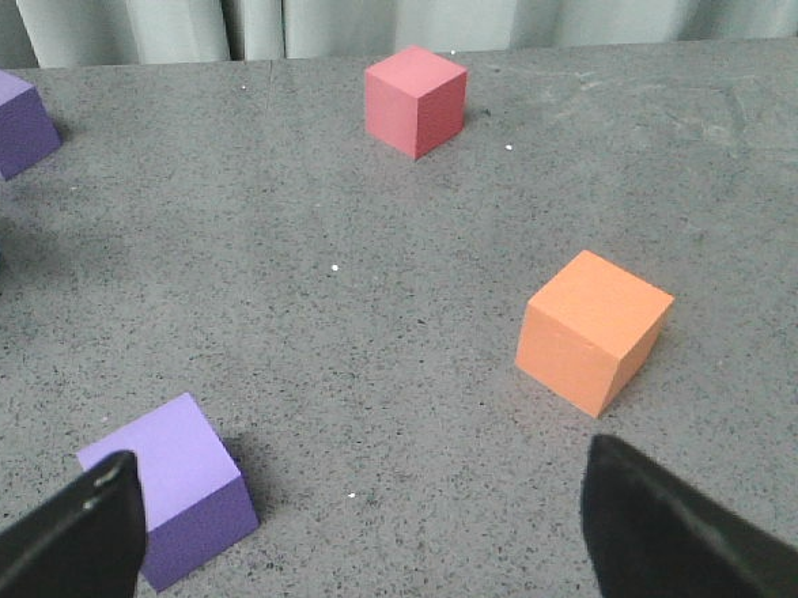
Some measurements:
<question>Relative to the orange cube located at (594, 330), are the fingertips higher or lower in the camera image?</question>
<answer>Lower</answer>
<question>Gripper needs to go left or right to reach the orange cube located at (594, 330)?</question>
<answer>Right</answer>
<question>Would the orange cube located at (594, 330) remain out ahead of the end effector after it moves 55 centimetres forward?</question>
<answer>No</answer>
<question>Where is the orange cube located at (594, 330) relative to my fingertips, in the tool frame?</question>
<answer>Right: 12.5 centimetres, down: 6.9 centimetres, forward: 24.4 centimetres</answer>
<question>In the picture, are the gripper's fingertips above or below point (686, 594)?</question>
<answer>Above</answer>
